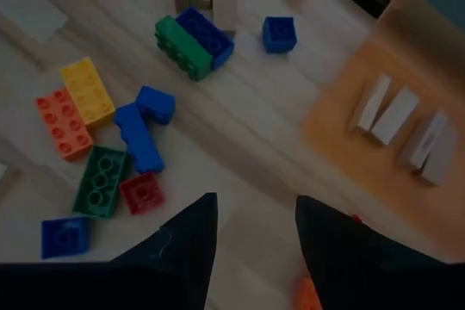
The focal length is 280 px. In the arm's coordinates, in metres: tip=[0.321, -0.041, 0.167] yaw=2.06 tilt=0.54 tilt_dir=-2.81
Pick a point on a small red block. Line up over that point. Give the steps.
Small red block: at (139, 189)
Going straight down, the gripper lands at: (226, 204)
Gap right in the picture ~ -0.082 m
Gap up in the picture ~ 0.014 m
Picture right, in the arm's axes = (cos(yaw), sin(yaw)) = (cos(2.06), sin(2.06)) = (-0.470, 0.883)
Picture up, in the arm's axes = (-sin(yaw), cos(yaw)) = (-0.883, -0.470)
Move = gap right * picture right + gap up * picture up = -0.082 * (-0.470, 0.883) + 0.014 * (-0.883, -0.470) = (0.026, -0.079) m
Goal = tip + move = (0.321, -0.041) + (0.026, -0.079) = (0.347, -0.120) m
Length of the move = sqrt(0.026**2 + (-0.079)**2) = 0.083 m
Lined up to begin with (within 0.02 m)? 0.083 >= 0.02, so no
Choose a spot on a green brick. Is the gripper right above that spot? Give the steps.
Green brick: at (180, 46)
Going straight down, the gripper lands at: (226, 204)
Gap right in the picture ~ -0.050 m
Gap up in the picture ~ 0.155 m
Picture right, in the arm's axes = (cos(yaw), sin(yaw)) = (cos(2.06), sin(2.06)) = (-0.470, 0.883)
Picture up, in the arm's axes = (-sin(yaw), cos(yaw)) = (-0.883, -0.470)
Move = gap right * picture right + gap up * picture up = -0.050 * (-0.470, 0.883) + 0.155 * (-0.883, -0.470) = (-0.113, -0.117) m
Goal = tip + move = (0.321, -0.041) + (-0.113, -0.117) = (0.208, -0.158) m
Length of the move = sqrt((-0.113)**2 + (-0.117)**2) = 0.163 m
Lined up (within 0.02 m)? 0.163 >= 0.02, so no
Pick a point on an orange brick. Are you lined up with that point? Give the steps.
Orange brick: at (72, 140)
Going straight down, the gripper lands at: (226, 204)
Gap right in the picture ~ -0.145 m
Gap up in the picture ~ 0.057 m
Picture right, in the arm's axes = (cos(yaw), sin(yaw)) = (cos(2.06), sin(2.06)) = (-0.470, 0.883)
Picture up, in the arm's axes = (-sin(yaw), cos(yaw)) = (-0.883, -0.470)
Move = gap right * picture right + gap up * picture up = -0.145 * (-0.470, 0.883) + 0.057 * (-0.883, -0.470) = (0.018, -0.155) m
Goal = tip + move = (0.321, -0.041) + (0.018, -0.155) = (0.339, -0.196) m
Length of the move = sqrt(0.018**2 + (-0.155)**2) = 0.156 m
Lined up (within 0.02 m)? 0.156 >= 0.02, so no
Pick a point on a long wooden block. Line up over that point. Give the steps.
Long wooden block: at (401, 107)
Going straight down, the gripper lands at: (226, 204)
Gap right in the picture ~ 0.198 m
Gap up in the picture ~ 0.111 m
Picture right, in the arm's axes = (cos(yaw), sin(yaw)) = (cos(2.06), sin(2.06)) = (-0.470, 0.883)
Picture up, in the arm's axes = (-sin(yaw), cos(yaw)) = (-0.883, -0.470)
Move = gap right * picture right + gap up * picture up = 0.198 * (-0.470, 0.883) + 0.111 * (-0.883, -0.470) = (-0.191, 0.123) m
Goal = tip + move = (0.321, -0.041) + (-0.191, 0.123) = (0.130, 0.082) m
Length of the move = sqrt((-0.191)**2 + 0.123**2) = 0.227 m
Lined up to begin with (within 0.02 m)? 0.227 >= 0.02, so no
